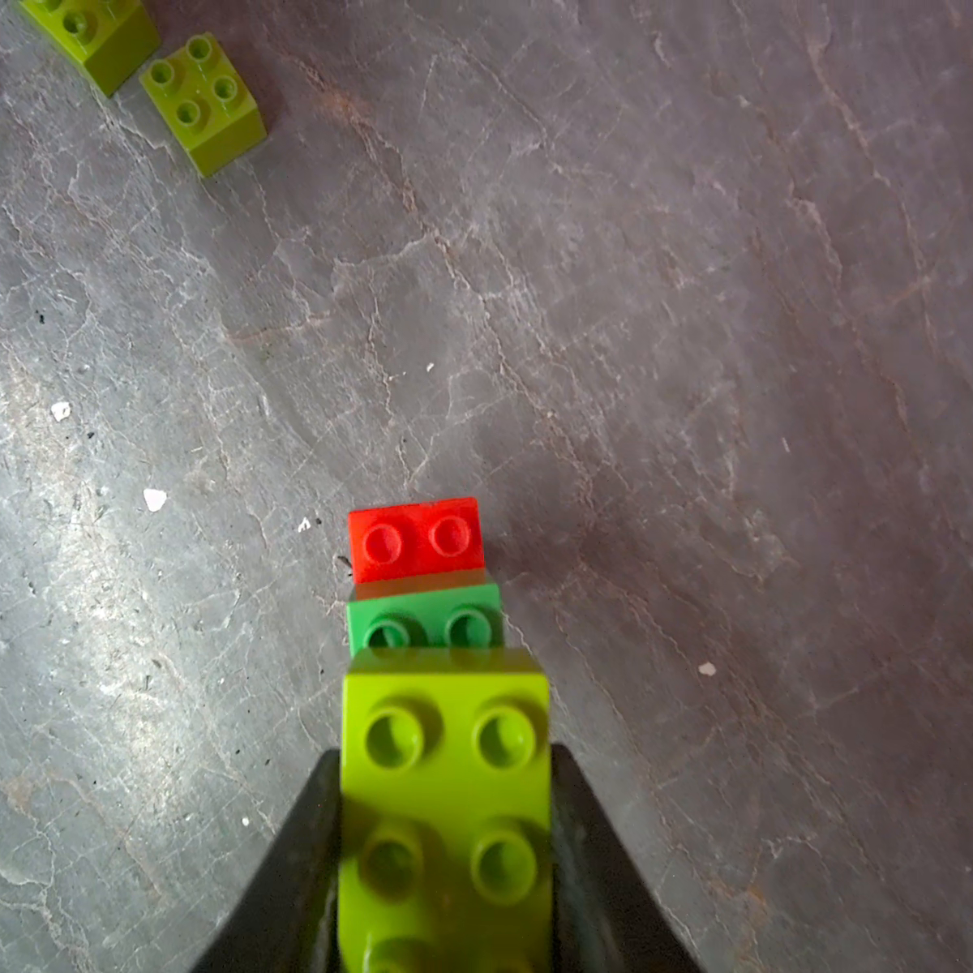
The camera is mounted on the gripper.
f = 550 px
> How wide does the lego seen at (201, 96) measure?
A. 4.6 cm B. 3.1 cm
B
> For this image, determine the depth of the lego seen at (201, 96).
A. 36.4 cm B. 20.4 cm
B
